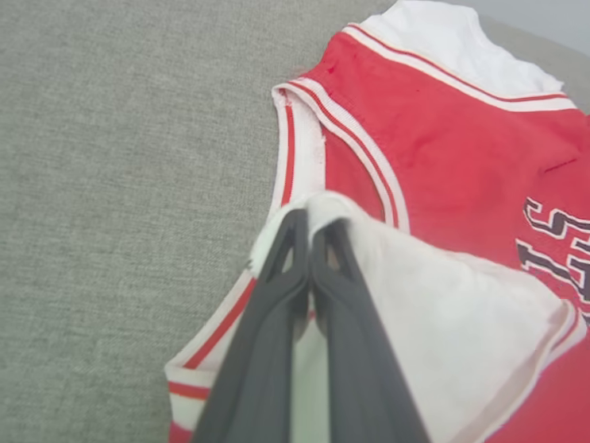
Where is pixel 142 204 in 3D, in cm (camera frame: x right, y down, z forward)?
(-6.3, -0.8, 16.8)

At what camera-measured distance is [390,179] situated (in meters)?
0.192

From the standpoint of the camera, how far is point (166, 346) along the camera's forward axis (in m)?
0.146

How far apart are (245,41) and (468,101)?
0.466 feet

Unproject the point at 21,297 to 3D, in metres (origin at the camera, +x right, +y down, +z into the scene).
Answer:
(-0.095, 0.026, 0.143)

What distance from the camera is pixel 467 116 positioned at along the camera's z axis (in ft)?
0.729

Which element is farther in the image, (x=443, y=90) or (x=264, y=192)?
(x=443, y=90)

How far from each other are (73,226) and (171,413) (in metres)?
0.079

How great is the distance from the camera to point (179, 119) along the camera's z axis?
0.191 metres

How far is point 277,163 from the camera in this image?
0.191 metres

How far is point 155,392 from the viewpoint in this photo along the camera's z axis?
0.140 m

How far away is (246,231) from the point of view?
0.171 m

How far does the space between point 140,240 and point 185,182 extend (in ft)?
0.104

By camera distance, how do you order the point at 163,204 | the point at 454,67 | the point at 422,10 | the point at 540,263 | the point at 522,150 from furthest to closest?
the point at 422,10, the point at 454,67, the point at 522,150, the point at 540,263, the point at 163,204

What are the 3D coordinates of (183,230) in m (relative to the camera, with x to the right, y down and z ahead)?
(-0.045, 0.003, 0.166)

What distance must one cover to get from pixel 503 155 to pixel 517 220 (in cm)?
4.0

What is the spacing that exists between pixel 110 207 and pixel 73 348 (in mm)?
54

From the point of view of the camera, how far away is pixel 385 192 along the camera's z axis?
0.616 feet

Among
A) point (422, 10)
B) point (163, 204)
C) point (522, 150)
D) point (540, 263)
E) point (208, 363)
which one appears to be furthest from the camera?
point (422, 10)

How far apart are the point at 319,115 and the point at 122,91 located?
98mm

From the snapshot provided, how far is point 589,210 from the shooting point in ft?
0.717

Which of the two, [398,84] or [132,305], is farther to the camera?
[398,84]

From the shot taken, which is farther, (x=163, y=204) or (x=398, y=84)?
(x=398, y=84)
